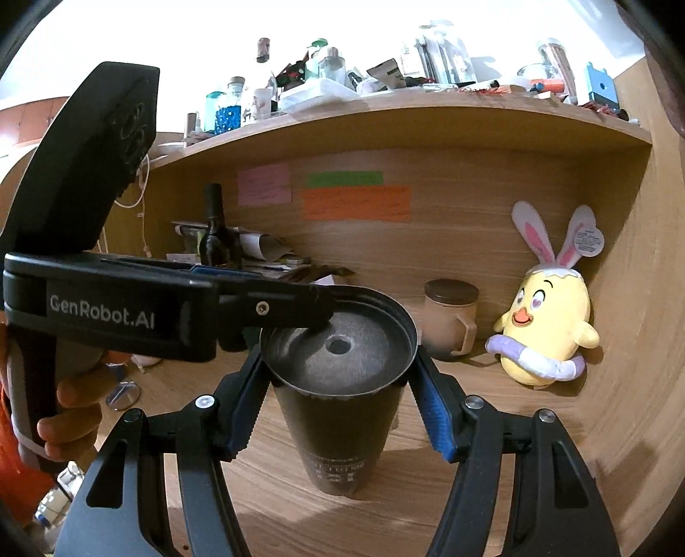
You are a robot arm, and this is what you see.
Work out how far the surface at (252,439) is from the camera's viewpoint. Answer: 27.0 cm
Work out how far the surface at (370,389) is from the camera's viewpoint. Answer: 9.8 cm
Work out how far the surface at (480,290) is from the camera's viewpoint. Answer: 42.7 cm
Work out how far the surface at (222,138) is from the camera's viewpoint. Answer: 28.8 cm
Work out how far the surface at (198,136) is from the camera's viewpoint. Answer: 34.8 cm
